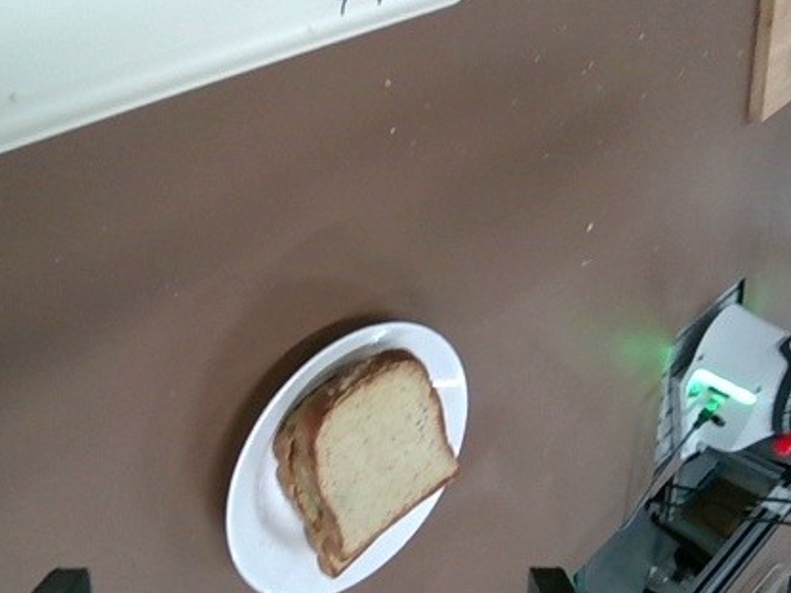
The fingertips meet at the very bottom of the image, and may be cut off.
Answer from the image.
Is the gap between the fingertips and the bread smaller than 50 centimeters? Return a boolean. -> true
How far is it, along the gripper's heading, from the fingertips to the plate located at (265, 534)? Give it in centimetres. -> That'd be 35.3 centimeters.
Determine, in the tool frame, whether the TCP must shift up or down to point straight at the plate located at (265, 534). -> Move down.
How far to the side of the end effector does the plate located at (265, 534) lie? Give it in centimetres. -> Roughly 5.7 centimeters to the left.
